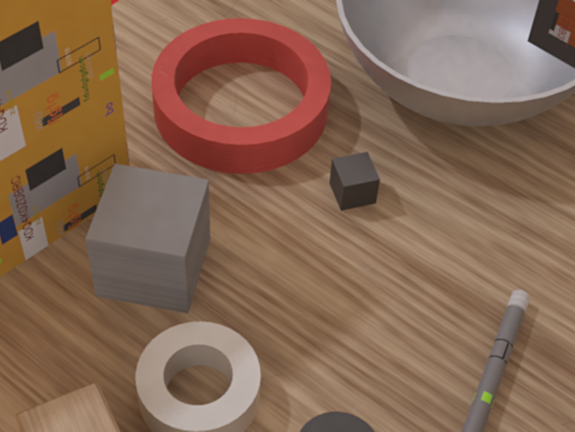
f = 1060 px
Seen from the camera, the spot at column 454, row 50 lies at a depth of 0.647 m.
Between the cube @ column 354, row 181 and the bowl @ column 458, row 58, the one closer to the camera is the cube.
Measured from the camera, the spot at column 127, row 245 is 0.490 m away.
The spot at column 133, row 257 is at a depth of 0.496 m.
